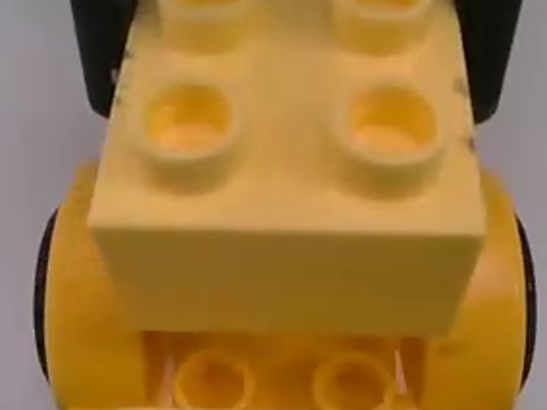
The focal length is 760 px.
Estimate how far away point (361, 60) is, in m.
0.071
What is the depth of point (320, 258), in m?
0.065
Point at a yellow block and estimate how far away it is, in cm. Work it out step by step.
Pixel: (287, 178)
Edges: (106, 143), (472, 143)
Apparent span = 472 − 106 = 366 px
Actual span ≈ 3.2 cm
Distance = focal length × actual span ÷ apparent span = 760 × 3.2 ÷ 366 = 6.6 cm
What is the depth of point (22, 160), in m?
0.135
